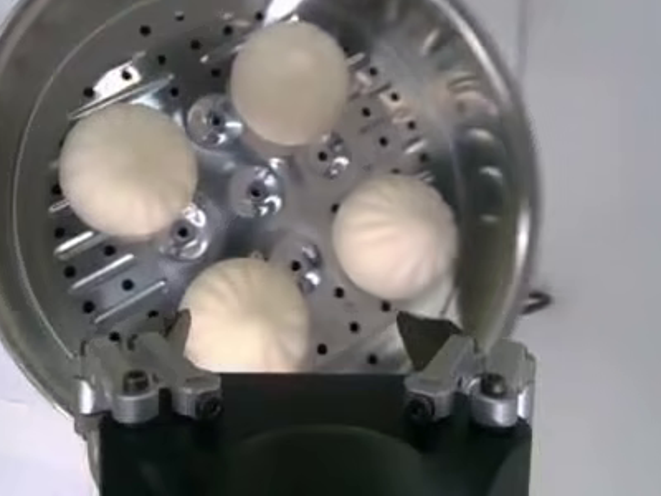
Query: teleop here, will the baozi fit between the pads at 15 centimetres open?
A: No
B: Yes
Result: B
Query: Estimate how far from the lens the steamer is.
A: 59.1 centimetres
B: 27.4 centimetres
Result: B
